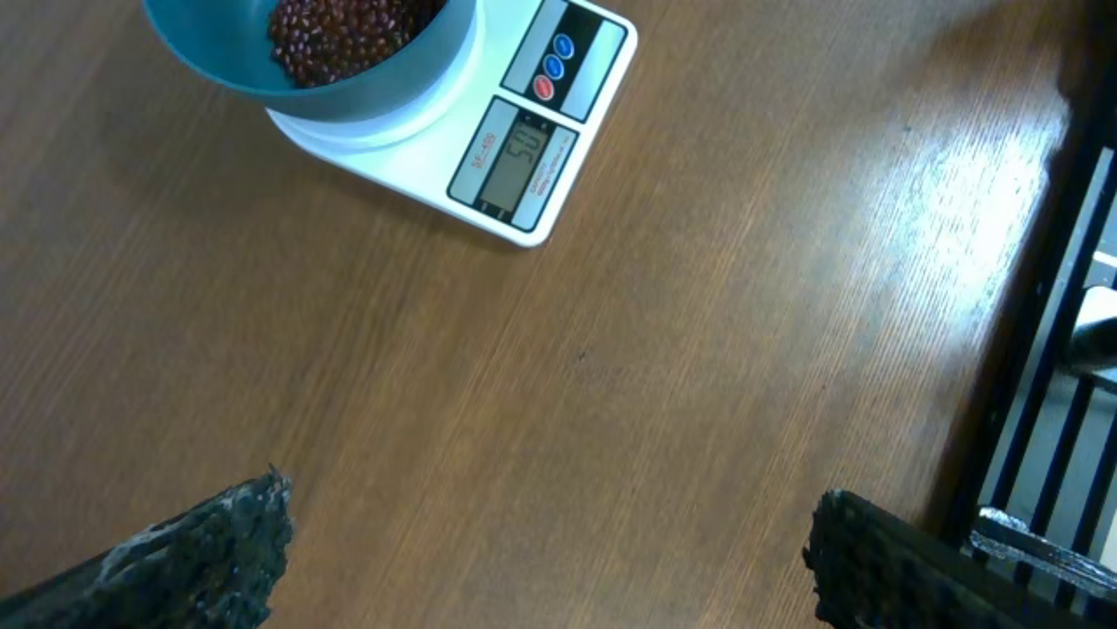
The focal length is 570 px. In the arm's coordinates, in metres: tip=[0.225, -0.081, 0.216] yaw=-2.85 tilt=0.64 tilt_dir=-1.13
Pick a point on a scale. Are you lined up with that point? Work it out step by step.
Scale: pixel (479, 149)
Going straight down, the gripper lands at: (600, 445)
Gap right in the image ≈ -0.070 m
Gap up in the image ≈ 0.169 m
Image right, in the arm's axes = (cos(yaw), sin(yaw)) = (cos(-2.85), sin(-2.85)) = (-0.958, -0.287)
Image up, in the arm's axes = (-sin(yaw), cos(yaw)) = (0.287, -0.958)
Move = gap right × image right + gap up × image up = -0.070 × (-0.958, -0.287) + 0.169 × (0.287, -0.958) = (0.116, -0.142) m
New position = tip + move = (0.225, -0.081) + (0.116, -0.142) = (0.341, -0.223) m
Distance to move = √(0.116² + (-0.142)²) = 0.183 m
Lined up (within 0.02 m)? 0.183 ≥ 0.02, so no
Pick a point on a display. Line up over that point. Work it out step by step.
Display: pixel (513, 168)
Going straight down, the gripper lands at: (600, 445)
Gap right in the image ≈ -0.050 m
Gap up in the image ≈ 0.158 m
Image right, in the arm's axes = (cos(yaw), sin(yaw)) = (cos(-2.85), sin(-2.85)) = (-0.958, -0.287)
Image up, in the arm's axes = (-sin(yaw), cos(yaw)) = (0.287, -0.958)
Move = gap right × image right + gap up × image up = -0.050 × (-0.958, -0.287) + 0.158 × (0.287, -0.958) = (0.093, -0.137) m
New position = tip + move = (0.225, -0.081) + (0.093, -0.137) = (0.318, -0.218) m
Distance to move = √(0.093² + (-0.137)²) = 0.166 m
Lined up before moving (within 0.02 m)? 0.166 ≥ 0.02, so no
